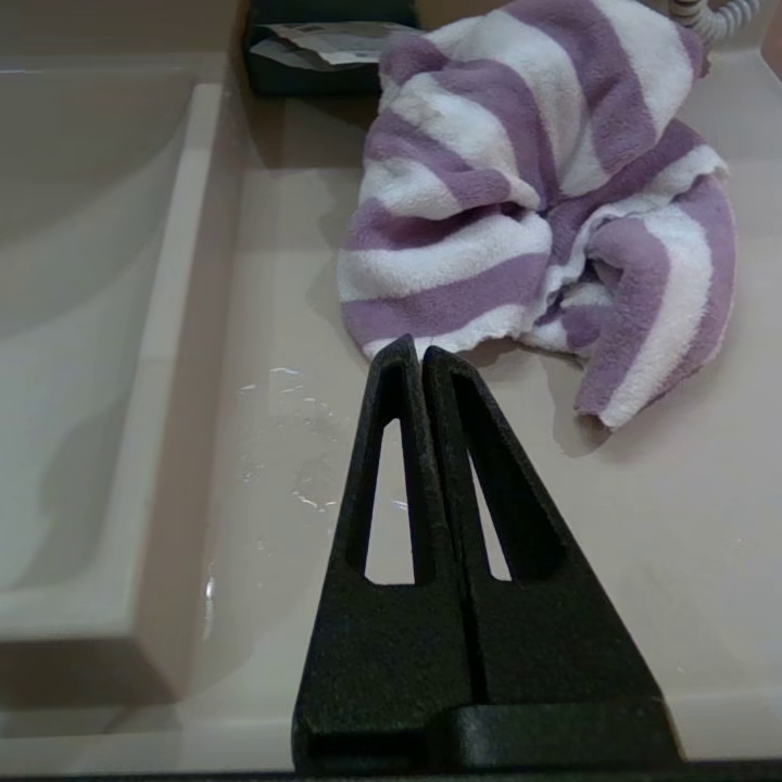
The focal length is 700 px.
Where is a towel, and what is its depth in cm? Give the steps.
Pixel: (543, 226)
Edge pixels: (365, 157), (734, 238)
Size in pixels = sqrt((734 - 365)**2 + (238 - 157)**2) = 378 px
Physical size ~ 16.5 cm
Depth = focal length * physical size / size in pixels = 700 * 16.5 / 378 = 30.6 cm
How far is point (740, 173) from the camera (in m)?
0.392
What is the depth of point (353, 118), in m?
0.425
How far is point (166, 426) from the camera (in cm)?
24.1
